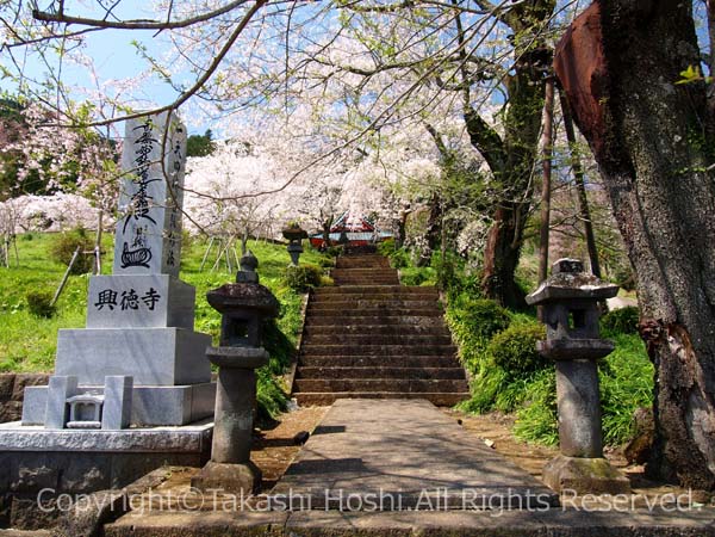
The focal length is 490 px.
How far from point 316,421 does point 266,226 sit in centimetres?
1948

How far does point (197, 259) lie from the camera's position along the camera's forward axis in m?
22.6

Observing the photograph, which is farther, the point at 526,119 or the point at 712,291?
the point at 526,119

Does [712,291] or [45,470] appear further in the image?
[45,470]

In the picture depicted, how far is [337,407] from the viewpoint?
7.60m

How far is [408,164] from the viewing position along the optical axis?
1825 centimetres

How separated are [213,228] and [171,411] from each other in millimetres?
15572

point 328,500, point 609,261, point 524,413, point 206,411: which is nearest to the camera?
point 328,500

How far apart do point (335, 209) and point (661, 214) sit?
23467 millimetres

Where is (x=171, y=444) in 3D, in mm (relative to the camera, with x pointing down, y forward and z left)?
(1515, 4191, 1607)

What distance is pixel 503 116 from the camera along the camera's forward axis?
9.29 m

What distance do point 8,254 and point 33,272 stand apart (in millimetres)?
4536

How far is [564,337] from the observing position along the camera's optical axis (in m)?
3.62

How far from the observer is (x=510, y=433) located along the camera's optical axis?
624 cm

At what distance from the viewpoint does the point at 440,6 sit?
4.95 meters

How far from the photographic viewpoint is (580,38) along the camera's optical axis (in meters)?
3.67

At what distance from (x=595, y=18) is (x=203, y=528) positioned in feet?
13.8

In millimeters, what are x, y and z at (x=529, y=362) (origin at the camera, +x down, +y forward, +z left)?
(1457, 7574, -2682)

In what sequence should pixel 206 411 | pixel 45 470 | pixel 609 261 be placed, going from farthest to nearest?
pixel 609 261 > pixel 206 411 > pixel 45 470

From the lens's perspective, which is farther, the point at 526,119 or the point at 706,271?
the point at 526,119

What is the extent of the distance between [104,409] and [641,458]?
15.6 ft

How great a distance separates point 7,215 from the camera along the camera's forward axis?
18734mm

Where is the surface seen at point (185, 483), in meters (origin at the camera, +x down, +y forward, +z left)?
(1.61, 3.64, 1.29)
